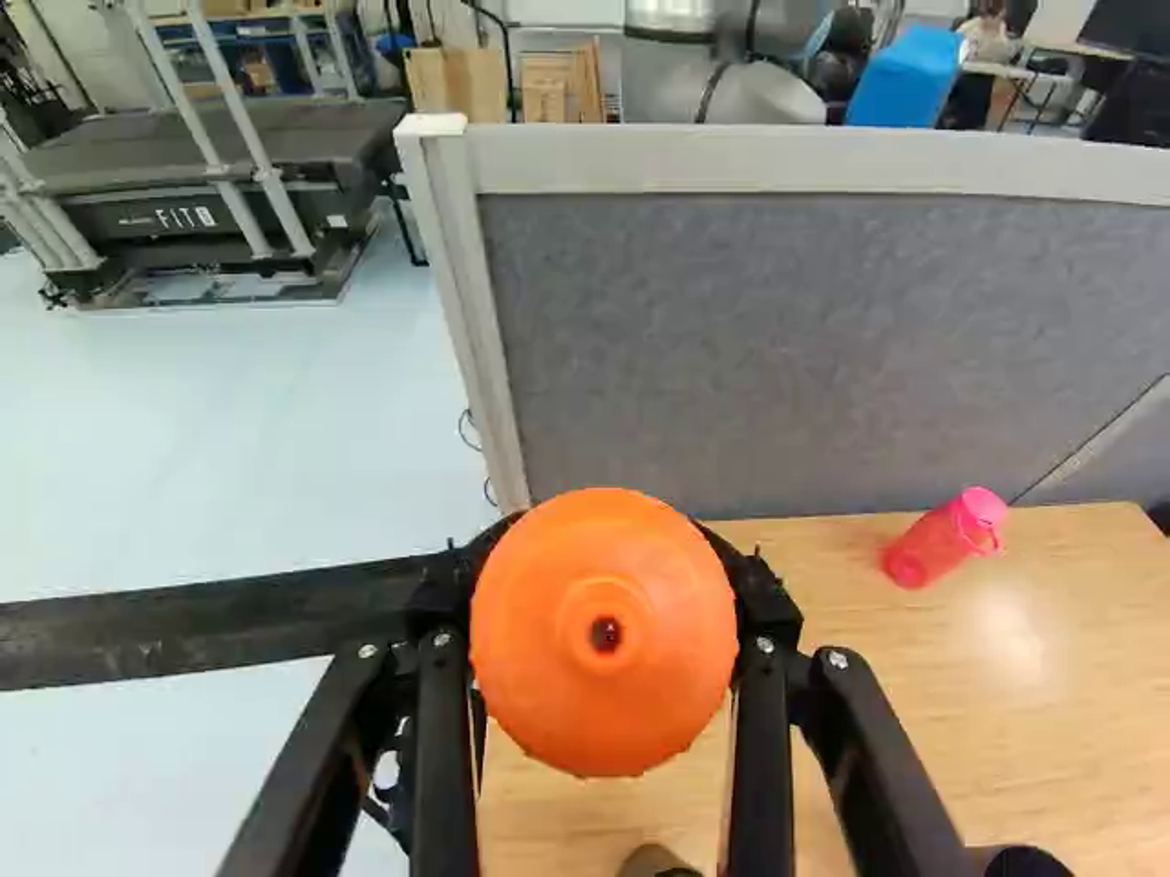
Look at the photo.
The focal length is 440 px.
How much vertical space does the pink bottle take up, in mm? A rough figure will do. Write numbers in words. One hundred sixty-seven millimetres
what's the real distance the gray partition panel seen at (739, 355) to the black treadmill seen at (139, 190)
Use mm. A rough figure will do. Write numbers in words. Two thousand seven hundred twenty millimetres
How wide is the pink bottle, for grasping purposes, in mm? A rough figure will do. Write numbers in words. Sixty-four millimetres
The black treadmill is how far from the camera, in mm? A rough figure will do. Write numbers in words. One thousand eight hundred thirteen millimetres
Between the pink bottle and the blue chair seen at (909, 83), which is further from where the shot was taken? The blue chair
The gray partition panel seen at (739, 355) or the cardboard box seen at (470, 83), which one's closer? The gray partition panel
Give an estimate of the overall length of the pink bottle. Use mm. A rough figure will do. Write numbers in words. One hundred sixty-one millimetres
